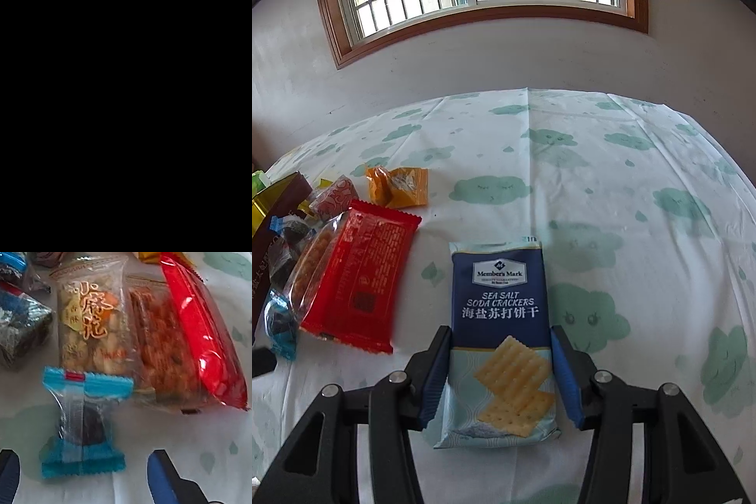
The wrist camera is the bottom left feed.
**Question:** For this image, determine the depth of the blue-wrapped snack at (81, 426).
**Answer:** 12.9cm

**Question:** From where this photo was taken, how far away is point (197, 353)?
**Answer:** 15.9cm

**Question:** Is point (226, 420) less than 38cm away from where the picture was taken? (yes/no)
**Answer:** yes

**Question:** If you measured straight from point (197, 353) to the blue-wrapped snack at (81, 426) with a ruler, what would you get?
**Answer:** 7.9cm

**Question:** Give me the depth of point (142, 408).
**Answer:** 16.7cm

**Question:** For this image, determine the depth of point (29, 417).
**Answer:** 14.6cm

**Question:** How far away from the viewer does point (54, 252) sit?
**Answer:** 17.7cm

